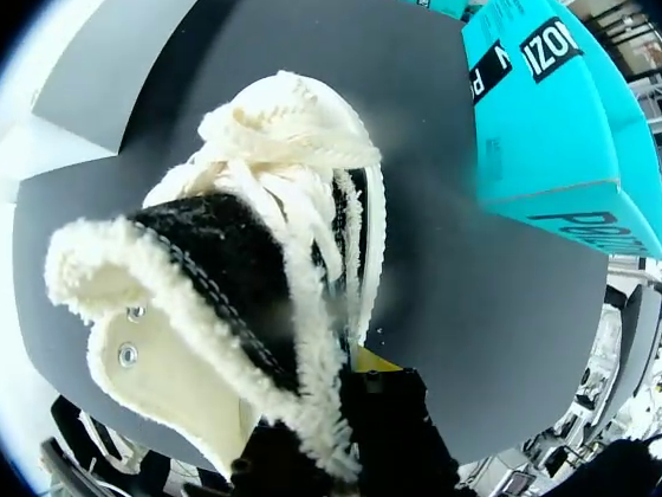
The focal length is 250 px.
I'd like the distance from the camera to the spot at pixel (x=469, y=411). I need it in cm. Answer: 22.2
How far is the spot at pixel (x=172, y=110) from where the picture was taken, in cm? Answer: 19.1
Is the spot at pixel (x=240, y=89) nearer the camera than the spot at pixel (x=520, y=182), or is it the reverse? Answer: spot at pixel (x=520, y=182)
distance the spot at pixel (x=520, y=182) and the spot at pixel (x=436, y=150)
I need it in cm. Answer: 8.9
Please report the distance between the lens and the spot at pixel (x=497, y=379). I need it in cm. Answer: 22.4
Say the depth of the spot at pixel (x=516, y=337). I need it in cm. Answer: 22.5
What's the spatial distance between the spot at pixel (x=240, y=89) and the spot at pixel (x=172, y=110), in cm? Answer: 7.8
